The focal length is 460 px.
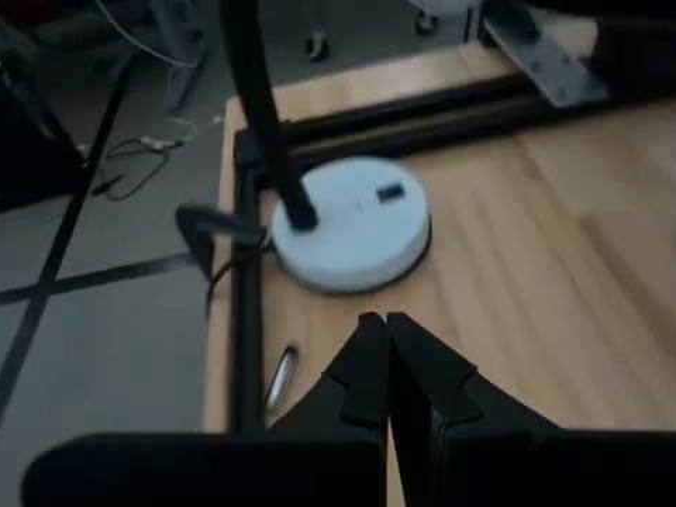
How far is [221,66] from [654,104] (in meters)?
2.557

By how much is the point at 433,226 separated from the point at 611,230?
0.130m

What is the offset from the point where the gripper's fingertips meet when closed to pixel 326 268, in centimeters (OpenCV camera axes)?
(-1.8, -1.0, 21.2)

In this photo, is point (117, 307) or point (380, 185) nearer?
point (380, 185)

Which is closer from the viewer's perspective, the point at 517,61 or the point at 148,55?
the point at 517,61

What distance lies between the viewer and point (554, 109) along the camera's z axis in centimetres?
41.5

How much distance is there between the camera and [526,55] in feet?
1.540

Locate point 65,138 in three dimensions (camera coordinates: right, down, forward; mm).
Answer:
(-1195, -503, 1981)

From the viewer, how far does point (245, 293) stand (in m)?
0.338

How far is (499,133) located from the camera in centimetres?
42.9

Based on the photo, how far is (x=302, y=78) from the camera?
7.591 ft

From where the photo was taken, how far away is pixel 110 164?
2132 mm

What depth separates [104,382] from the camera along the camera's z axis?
134.0 cm

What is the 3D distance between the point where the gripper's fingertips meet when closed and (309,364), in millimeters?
207

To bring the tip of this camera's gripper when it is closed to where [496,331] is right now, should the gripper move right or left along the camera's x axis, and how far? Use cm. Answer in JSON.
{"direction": "right", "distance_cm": 9.4}

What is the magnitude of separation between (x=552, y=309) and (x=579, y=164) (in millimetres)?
154

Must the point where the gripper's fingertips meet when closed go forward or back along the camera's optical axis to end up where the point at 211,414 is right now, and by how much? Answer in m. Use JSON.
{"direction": "forward", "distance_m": 0.175}

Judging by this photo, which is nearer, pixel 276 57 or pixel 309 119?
pixel 309 119

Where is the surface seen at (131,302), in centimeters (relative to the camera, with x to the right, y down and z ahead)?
(-69.9, 16.5, 153.4)

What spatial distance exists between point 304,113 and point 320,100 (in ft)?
0.089

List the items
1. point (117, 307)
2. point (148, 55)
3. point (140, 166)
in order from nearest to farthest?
1. point (117, 307)
2. point (140, 166)
3. point (148, 55)

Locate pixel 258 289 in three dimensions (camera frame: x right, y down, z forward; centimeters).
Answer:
(-6.0, 2.7, 34.6)

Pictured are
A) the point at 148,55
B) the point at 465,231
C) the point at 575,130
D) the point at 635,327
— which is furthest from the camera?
the point at 148,55

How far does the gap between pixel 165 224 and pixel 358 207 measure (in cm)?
158.0

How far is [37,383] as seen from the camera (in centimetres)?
137.6

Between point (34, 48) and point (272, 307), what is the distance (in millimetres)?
3960

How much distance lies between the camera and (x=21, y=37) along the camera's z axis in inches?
126.33
